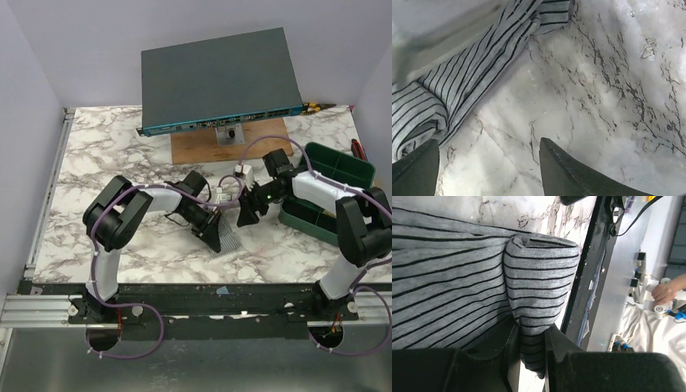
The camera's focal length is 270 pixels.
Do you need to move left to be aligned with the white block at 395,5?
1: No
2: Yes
2
